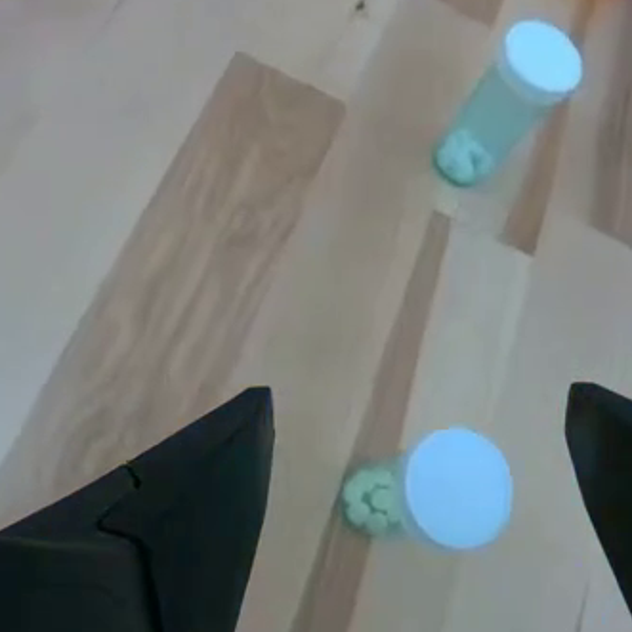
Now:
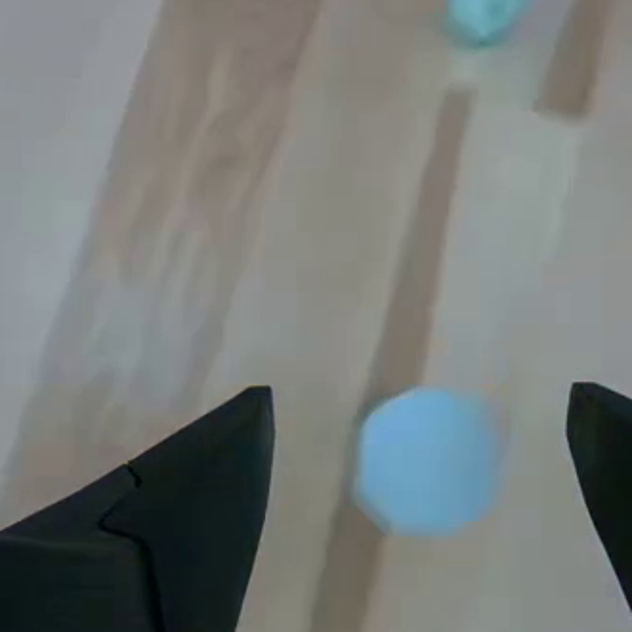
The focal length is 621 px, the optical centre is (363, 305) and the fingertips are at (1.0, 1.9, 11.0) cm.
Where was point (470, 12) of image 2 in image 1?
[456, 160]
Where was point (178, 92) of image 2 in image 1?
[210, 176]
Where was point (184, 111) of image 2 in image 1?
[213, 192]
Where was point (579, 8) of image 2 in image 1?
[531, 174]
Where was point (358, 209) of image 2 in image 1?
[355, 296]
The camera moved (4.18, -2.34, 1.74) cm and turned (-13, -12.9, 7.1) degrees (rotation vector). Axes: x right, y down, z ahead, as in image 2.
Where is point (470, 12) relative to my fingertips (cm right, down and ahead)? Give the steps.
Same point in image 1: (456, 160)
Lens distortion: small
With the camera's turn undone = (456, 160) rotated by (13, 12.9, -7.1) degrees = (591, -37)
Parallax in x = 591 - 470 = 121 px
Pixels from centre = 591 - 363 = 228 px
Depth = (focal length · move right - pixels from centre · move ahead) / parallax = (621 · 4.18 - 228 · 1.74) / 121 = (2595.78 - 396.72) / 121 = 2199.06 / 121 = 18.2 cm
Right of the camera = (x - centre x) · depth / focal length = (470 - 363) · 18.2 / 621 = 3.1 cm
Down from the camera = (y - centre y) · depth / focal length = (12 - 305) · 18.2 / 621 = -8.6 cm
Offset = (right, down, depth) - fingertips = (3.1, -8.6, 18.2) - (1.0, 1.9, 11.0) = (2.1, -10.5, 7.2) cm
Between the fingers? no
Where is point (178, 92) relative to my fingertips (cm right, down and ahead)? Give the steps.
Same point in image 1: (210, 176)
Lens distortion: small
With the camera's turn undone = (210, 176) rotated by (13, 12.9, -7.1) degrees = (323, 39)
Parallax in x = 323 - 178 = 145 px
Pixels from centre = 323 - 363 = -40 px
Depth = (focal length · move right - pixels from centre · move ahead) / parallax = (621 · 4.18 - (-40) · 1.74) / 145 = (2595.78 - (-69.6)) / 145 = 2665.38 / 145 = 18.4 cm
Right of the camera = (x - centre x) · depth / focal length = (178 - 363) · 18.4 / 621 = -5.5 cm
Down from the camera = (y - centre y) · depth / focal length = (92 - 305) · 18.4 / 621 = -6.3 cm
Offset = (right, down, depth) - fingertips = (-5.5, -6.3, 18.4) - (1.0, 1.9, 11.0) = (-6.5, -8.2, 7.4) cm
Between the fingers? no
